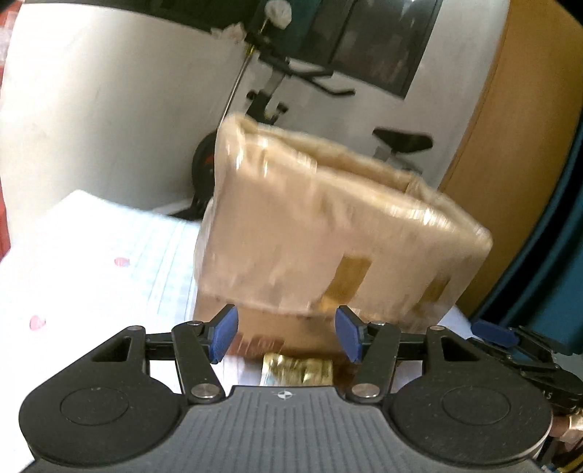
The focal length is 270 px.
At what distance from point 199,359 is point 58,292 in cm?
32.0

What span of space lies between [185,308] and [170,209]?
1274 mm

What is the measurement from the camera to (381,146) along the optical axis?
37.17 inches

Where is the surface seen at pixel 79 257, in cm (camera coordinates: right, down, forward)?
(-30.1, 1.6, 31.6)

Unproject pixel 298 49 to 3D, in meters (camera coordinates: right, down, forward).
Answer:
(0.077, -1.171, 1.305)

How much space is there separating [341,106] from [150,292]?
123.1cm

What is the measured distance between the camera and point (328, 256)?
21.4cm

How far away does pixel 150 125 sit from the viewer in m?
1.059

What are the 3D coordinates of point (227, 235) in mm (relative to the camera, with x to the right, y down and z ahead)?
(-42, -8, 196)

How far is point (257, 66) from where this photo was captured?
1.320 meters

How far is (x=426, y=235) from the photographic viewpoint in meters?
0.208

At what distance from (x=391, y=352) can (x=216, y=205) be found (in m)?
0.152

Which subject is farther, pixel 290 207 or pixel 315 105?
pixel 315 105

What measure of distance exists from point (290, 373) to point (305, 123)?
1.291 m

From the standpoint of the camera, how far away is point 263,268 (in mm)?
215

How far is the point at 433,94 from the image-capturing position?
981mm

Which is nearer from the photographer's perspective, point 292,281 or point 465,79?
point 292,281

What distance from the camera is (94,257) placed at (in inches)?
12.94

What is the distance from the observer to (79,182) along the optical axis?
869mm

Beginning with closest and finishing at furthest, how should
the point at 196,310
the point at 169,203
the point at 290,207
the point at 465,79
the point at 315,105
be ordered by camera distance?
the point at 290,207 → the point at 196,310 → the point at 465,79 → the point at 315,105 → the point at 169,203

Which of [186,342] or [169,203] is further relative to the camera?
[169,203]

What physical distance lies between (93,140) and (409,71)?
1.438 metres

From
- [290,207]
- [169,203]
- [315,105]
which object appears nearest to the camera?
[290,207]
